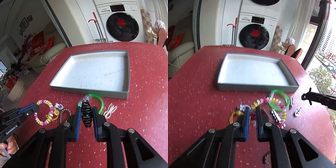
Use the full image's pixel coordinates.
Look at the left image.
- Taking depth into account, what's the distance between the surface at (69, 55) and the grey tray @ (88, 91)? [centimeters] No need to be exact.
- 39 cm
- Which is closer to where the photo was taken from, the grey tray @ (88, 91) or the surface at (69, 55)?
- the grey tray @ (88, 91)
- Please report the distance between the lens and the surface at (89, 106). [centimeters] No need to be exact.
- 12 cm
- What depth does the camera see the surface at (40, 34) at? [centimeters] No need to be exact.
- 190 cm
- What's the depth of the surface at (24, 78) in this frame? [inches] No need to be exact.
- 100 in
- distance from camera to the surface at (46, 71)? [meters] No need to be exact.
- 0.53 m
